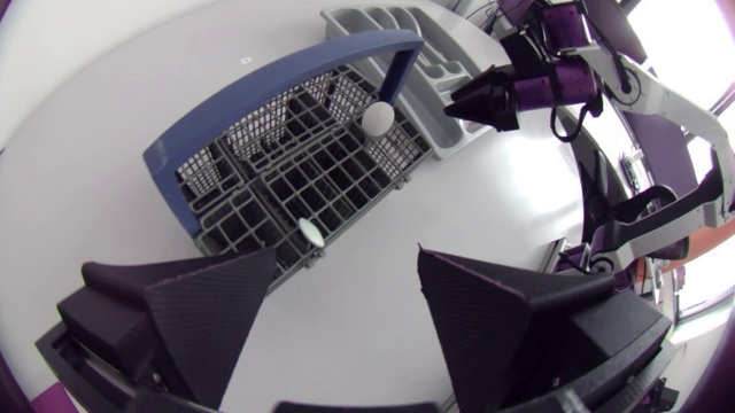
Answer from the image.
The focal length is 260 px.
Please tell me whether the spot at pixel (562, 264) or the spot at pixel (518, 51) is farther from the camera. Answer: My answer is the spot at pixel (562, 264).
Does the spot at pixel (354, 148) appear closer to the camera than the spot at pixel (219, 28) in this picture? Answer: Yes.
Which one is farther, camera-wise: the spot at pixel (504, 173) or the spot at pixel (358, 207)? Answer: I'd go with the spot at pixel (504, 173).
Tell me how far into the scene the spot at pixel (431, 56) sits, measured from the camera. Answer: The camera is 0.505 m from the spot at pixel (431, 56).
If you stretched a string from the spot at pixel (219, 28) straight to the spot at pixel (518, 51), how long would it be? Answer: Somewhere around 0.524 m.
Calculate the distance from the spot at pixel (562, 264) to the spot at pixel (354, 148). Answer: They're about 0.428 m apart.
